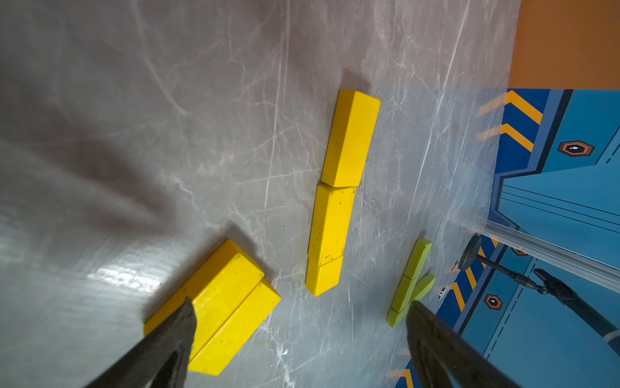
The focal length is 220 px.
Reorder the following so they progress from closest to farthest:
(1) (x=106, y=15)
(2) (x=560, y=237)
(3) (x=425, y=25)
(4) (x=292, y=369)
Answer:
(1) (x=106, y=15) < (3) (x=425, y=25) < (4) (x=292, y=369) < (2) (x=560, y=237)

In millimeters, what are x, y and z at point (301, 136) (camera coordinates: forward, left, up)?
(138, 1, 32)

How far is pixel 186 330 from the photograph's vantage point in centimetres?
8.5

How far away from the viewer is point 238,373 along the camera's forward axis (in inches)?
6.94

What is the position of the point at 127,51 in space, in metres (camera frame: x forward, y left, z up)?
(0.078, 0.063, 0.047)

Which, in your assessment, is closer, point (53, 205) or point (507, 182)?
point (53, 205)

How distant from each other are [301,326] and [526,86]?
51.0 cm

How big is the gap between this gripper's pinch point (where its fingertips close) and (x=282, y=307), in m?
0.101

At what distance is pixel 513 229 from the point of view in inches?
28.96

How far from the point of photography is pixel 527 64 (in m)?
0.346

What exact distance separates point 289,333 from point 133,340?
129 mm

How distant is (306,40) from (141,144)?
0.312 ft

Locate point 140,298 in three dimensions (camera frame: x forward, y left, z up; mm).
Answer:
(109, 82, -51)

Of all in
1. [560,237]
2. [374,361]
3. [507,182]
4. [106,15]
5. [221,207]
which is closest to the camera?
[106,15]

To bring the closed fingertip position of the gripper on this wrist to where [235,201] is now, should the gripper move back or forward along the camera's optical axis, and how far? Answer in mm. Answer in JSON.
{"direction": "forward", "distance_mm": 29}

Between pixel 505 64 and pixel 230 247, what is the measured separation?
1.513 ft

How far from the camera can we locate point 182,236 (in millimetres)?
112

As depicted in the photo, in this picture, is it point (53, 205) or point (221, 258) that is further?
point (221, 258)

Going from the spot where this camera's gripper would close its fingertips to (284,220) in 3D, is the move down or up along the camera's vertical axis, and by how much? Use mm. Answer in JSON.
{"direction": "up", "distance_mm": 31}

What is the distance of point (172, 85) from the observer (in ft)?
0.293

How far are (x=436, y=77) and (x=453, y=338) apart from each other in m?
0.226

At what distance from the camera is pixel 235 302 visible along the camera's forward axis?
12.9cm

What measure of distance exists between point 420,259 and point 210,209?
1.113ft

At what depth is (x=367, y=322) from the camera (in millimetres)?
328

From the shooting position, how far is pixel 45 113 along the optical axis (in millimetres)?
71

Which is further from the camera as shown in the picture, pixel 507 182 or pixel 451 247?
pixel 507 182

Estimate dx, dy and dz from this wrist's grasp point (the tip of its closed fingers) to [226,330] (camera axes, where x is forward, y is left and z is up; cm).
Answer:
(3.5, 4.6, -2.8)
